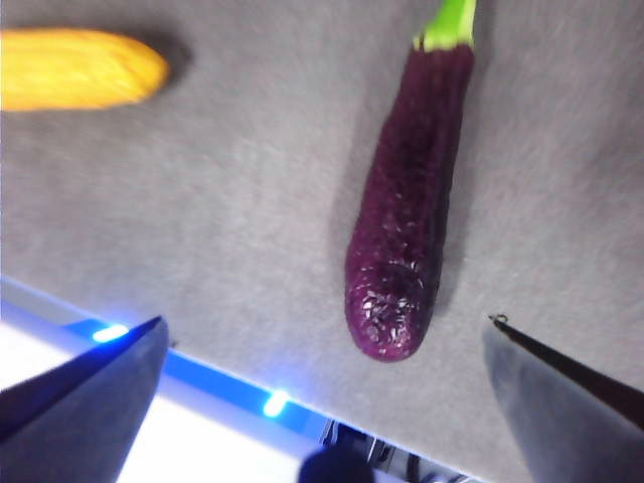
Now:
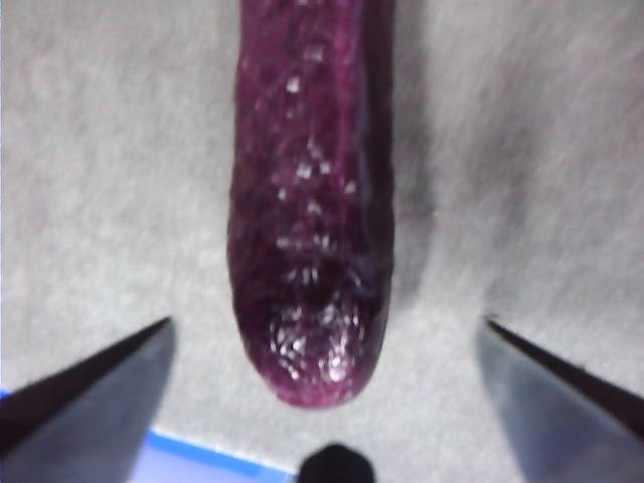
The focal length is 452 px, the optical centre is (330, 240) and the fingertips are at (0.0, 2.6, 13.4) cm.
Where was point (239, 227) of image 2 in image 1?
[358, 249]
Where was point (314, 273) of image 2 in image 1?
[399, 278]
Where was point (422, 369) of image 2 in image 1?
[445, 357]
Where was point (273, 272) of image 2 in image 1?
[375, 274]
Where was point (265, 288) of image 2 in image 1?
[369, 283]
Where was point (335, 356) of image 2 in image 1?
[402, 327]
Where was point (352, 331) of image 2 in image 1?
[415, 314]
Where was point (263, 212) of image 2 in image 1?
[374, 243]
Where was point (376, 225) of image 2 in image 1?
[434, 259]
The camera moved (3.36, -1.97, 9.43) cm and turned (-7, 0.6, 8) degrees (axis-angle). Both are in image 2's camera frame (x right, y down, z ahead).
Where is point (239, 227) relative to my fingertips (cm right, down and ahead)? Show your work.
Same point in image 1: (358, 249)
Lens distortion: small
Without the rotation = (358, 249) rotated by (7, -0.6, -8) degrees = (351, 190)
Parallax in x = 351 - 239 = 112 px
Pixels from centre = 351 - 330 = 21 px
Depth = (focal length * move right - pixels from centre * move ahead) / parallax = (452 * 3.36 - 21 * 9.43) / 112 = (1518.72 - 198.03) / 112 = 1320.69 / 112 = 11.8 cm
Right of the camera = (x - centre x) * depth / focal length = (239 - 330) * 11.8 / 452 = -2.4 cm
Down from the camera = (y - centre y) * depth / focal length = (227 - 240) * 11.8 / 452 = -0.3 cm
From the fingertips = (right, down, depth) - fingertips = (-2.4, -0.3, 11.8) - (0.0, 2.6, 13.4) = (-2.4, -2.9, -1.6) cm
Between the fingers? no
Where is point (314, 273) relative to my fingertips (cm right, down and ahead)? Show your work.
Same point in image 1: (399, 278)
Lens distortion: small
Without the rotation = (399, 278) rotated by (7, -0.6, -8) degrees = (395, 213)
Parallax in x = 395 - 314 = 81 px
Pixels from centre = 395 - 330 = 65 px
Depth = (focal length * move right - pixels from centre * move ahead) / parallax = (452 * 3.36 - 65 * 9.43) / 81 = (1518.72 - 612.95) / 81 = 905.77 / 81 = 11.2 cm
Right of the camera = (x - centre x) * depth / focal length = (314 - 330) * 11.2 / 452 = -0.4 cm
Down from the camera = (y - centre y) * depth / focal length = (273 - 240) * 11.2 / 452 = 0.8 cm
From the fingertips = (right, down, depth) - fingertips = (-0.4, 0.8, 11.2) - (0.0, 2.6, 13.4) = (-0.4, -1.8, -2.2) cm
Between the fingers? no
